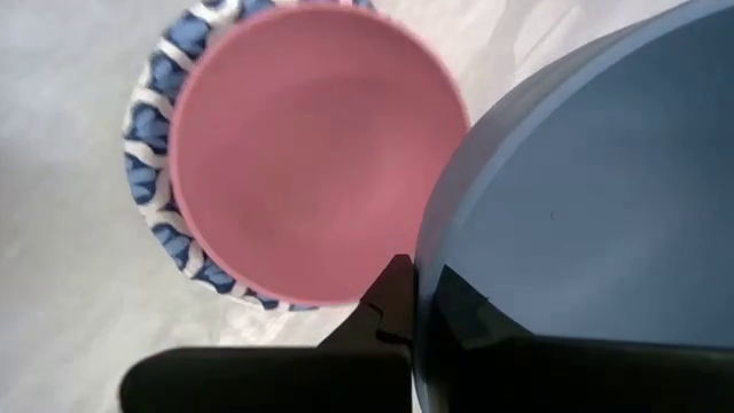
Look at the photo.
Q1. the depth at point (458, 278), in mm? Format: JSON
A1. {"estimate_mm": 88}

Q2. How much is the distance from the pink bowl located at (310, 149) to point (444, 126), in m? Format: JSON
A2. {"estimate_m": 0.084}

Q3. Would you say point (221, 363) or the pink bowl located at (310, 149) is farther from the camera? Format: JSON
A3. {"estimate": "pink bowl located at (310, 149)"}

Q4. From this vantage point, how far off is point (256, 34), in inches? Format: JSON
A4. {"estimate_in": 6.8}

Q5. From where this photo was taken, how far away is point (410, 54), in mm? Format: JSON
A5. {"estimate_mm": 189}

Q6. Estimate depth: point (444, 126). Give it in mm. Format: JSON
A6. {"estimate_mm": 209}

